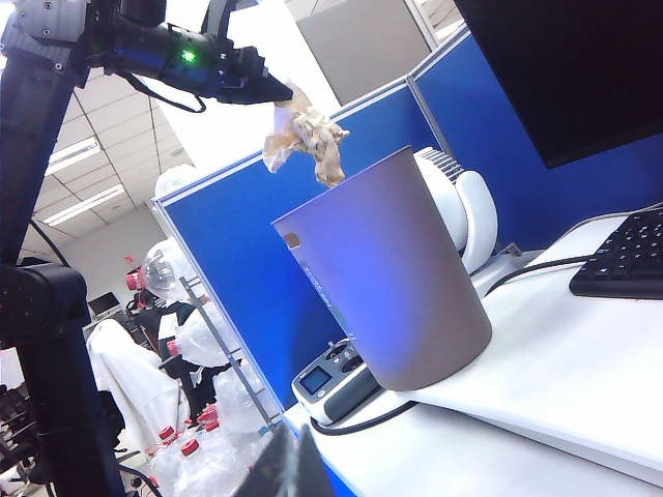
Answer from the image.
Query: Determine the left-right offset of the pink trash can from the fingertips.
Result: Right by 5.8 cm
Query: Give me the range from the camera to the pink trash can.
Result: 52.2 cm
